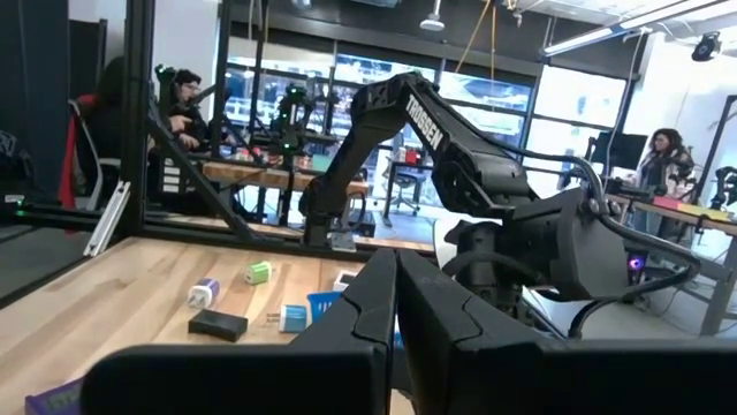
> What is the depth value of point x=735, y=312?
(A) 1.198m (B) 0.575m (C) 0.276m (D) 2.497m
(D) 2.497m
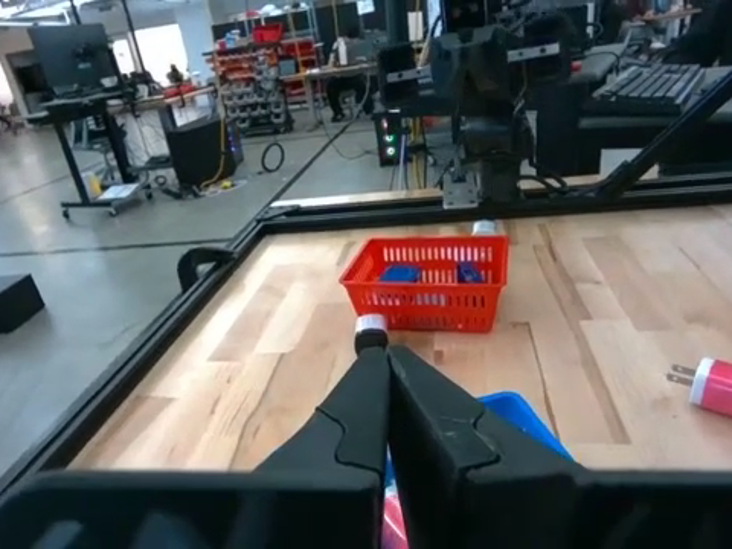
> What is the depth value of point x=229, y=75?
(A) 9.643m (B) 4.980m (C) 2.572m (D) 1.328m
(B) 4.980m
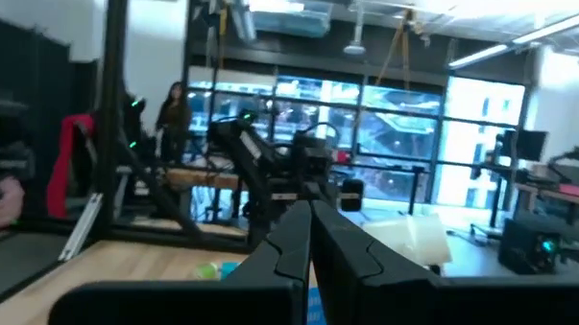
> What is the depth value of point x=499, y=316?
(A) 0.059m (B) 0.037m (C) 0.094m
(B) 0.037m
